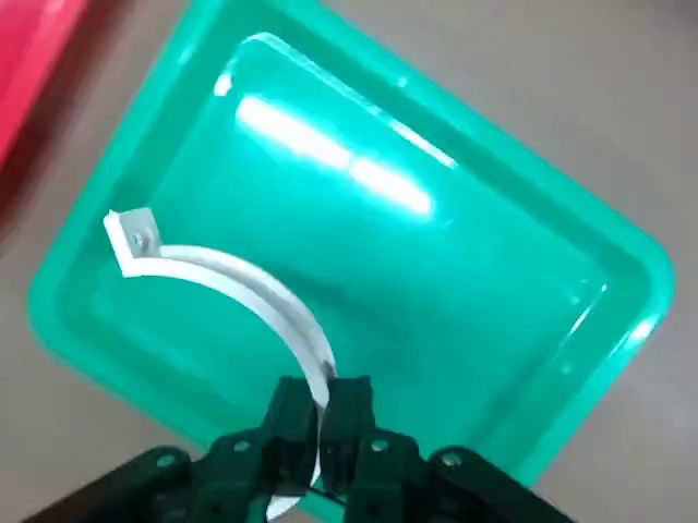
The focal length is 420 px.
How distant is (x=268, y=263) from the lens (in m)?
0.275

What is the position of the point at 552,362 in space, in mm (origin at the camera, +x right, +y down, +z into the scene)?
(133, 64, 280)

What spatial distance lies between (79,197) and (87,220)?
0.046 feet

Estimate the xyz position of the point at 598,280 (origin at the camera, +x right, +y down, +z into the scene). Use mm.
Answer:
(160, 9, 273)

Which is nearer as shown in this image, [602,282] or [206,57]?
[206,57]

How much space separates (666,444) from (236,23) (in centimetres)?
39.2

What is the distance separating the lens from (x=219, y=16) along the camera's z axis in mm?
238

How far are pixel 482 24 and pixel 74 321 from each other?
31.7cm

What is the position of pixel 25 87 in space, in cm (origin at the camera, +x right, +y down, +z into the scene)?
(-18.6, -10.2, 23.8)

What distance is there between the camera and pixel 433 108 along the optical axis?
24.0 centimetres

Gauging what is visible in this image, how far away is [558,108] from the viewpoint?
259 millimetres

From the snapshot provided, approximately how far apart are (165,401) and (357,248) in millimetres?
157

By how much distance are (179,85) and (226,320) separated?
0.484ft

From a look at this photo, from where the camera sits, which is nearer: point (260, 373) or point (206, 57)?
point (206, 57)

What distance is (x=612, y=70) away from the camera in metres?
0.256

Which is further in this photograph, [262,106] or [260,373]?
[260,373]

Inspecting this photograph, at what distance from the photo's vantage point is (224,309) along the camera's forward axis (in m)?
0.279

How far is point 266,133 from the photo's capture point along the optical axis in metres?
0.264

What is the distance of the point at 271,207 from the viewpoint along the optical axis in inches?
10.63

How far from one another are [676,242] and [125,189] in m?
0.348

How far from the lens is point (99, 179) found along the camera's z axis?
24.5 centimetres
